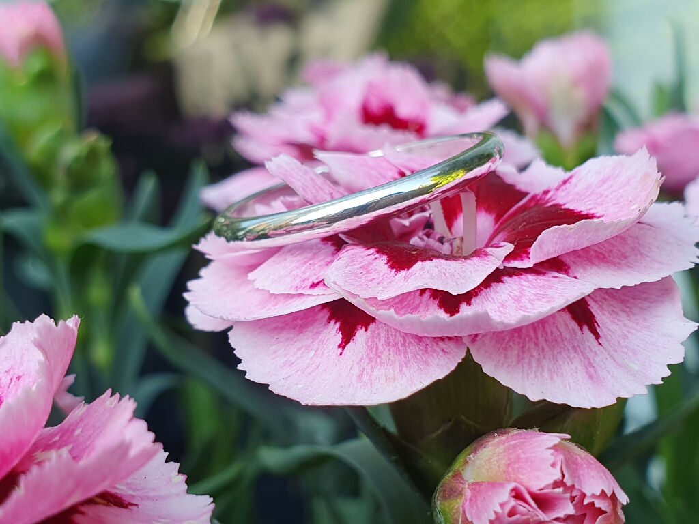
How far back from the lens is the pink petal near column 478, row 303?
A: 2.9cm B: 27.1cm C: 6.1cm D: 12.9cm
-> C: 6.1cm
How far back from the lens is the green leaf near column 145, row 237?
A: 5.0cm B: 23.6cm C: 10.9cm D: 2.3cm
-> C: 10.9cm
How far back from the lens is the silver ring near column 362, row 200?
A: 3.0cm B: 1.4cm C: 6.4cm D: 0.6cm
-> C: 6.4cm
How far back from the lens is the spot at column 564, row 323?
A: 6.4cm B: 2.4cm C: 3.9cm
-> A: 6.4cm
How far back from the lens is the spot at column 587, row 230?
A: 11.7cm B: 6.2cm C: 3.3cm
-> B: 6.2cm
